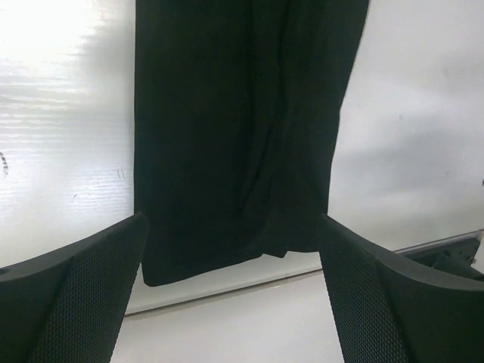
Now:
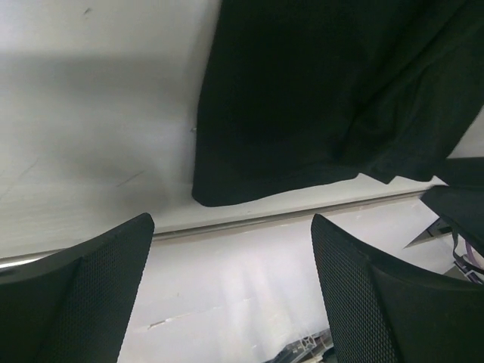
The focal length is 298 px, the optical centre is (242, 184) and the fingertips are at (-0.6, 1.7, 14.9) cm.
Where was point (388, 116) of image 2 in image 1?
[255, 214]
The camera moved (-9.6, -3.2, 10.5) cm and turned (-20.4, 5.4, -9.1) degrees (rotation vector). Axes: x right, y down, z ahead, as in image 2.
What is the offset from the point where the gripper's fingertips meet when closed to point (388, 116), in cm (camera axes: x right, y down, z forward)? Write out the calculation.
In image 1: (255, 214)
Lens distortion: small
With the camera's turn undone = (255, 214) rotated by (20.4, -5.4, 9.1) degrees = (230, 106)
Shift in x = 230 − 388 = -158 px
Pixels from centre = 230 − 242 = -12 px
Depth = (focal length × move right − pixels from centre × move ahead) ÷ shift = (298 × (-9.6) − (-12) × 10.5) ÷ (-158) = (-2860.8 − (-126)) ÷ (-158) = -2734.8 ÷ (-158) = 17.3 cm
Right of the camera = (x − centre x) × depth ÷ focal length = (388 − 242) × 17.3 ÷ 298 = 8.5 cm
Down from the camera = (y − centre y) × depth ÷ focal length = (116 − 184) × 17.3 ÷ 298 = -3.9 cm
Offset = (right, down, depth) − fingertips = (8.5, -3.9, 17.3) − (-0.6, 1.7, 14.9) = (9.1, -5.6, 2.4) cm
Would the fingertips close on that exact spot? no
